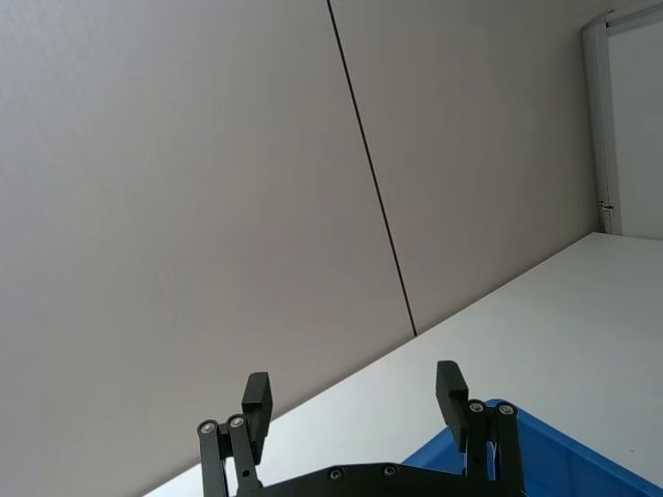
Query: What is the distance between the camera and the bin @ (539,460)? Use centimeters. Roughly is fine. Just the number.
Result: 33
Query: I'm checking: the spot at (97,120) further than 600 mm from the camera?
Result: no
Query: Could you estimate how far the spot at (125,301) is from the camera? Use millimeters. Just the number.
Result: 435
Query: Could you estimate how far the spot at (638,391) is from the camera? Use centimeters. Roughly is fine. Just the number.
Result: 41
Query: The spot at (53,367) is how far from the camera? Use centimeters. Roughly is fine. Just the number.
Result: 41
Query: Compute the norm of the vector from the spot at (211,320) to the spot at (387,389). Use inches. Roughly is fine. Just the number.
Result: 9
